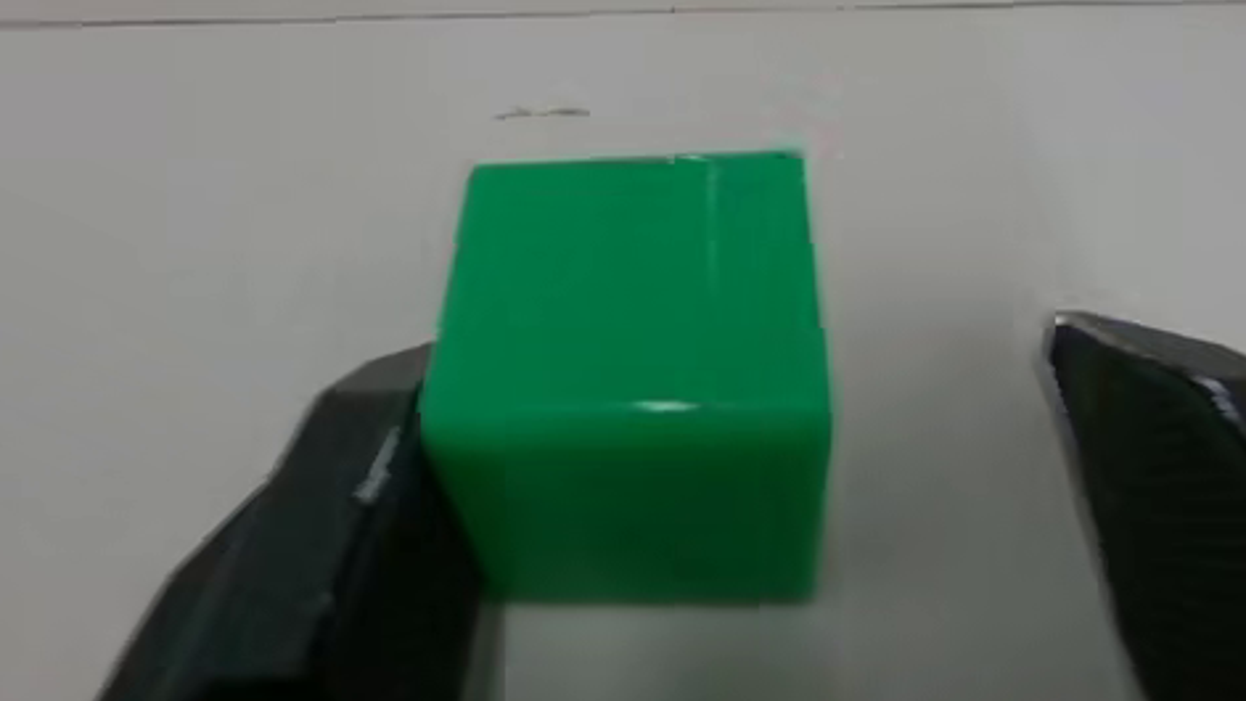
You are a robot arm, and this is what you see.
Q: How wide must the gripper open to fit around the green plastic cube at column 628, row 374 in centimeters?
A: roughly 2.9 cm
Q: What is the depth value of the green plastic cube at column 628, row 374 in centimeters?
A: 7.4 cm or so.
